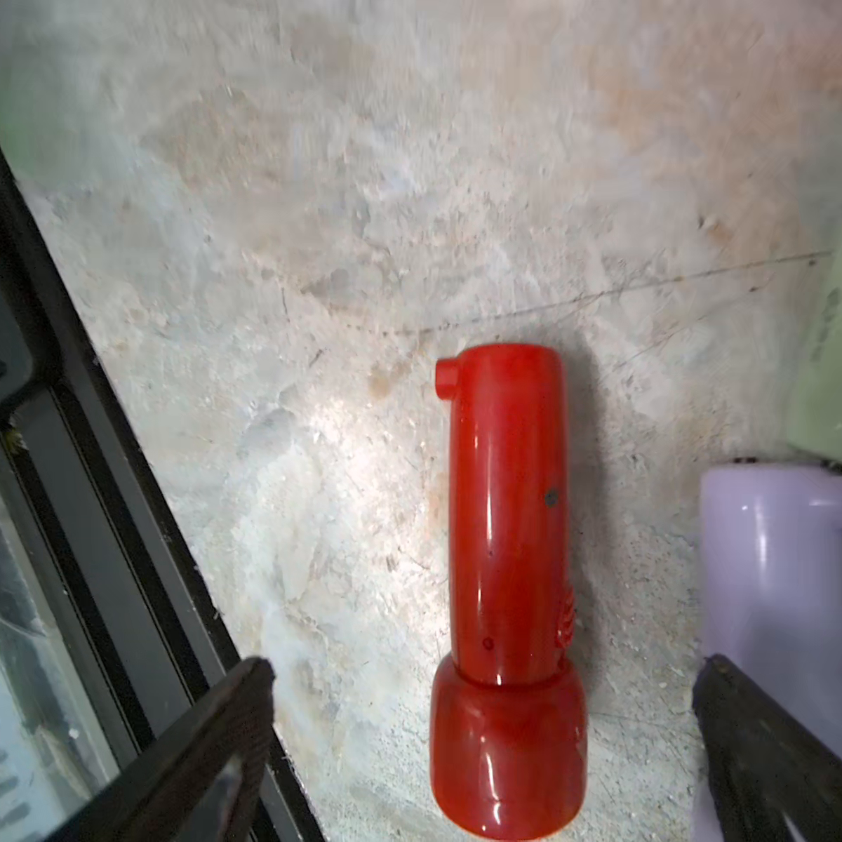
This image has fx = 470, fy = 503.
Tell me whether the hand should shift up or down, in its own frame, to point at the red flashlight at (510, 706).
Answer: For pointing at the red flashlight at (510, 706), the required vertical shift in the end effector's frame is down.
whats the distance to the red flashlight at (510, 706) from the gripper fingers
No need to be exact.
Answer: The fingertips are 4 centimetres from the red flashlight at (510, 706).
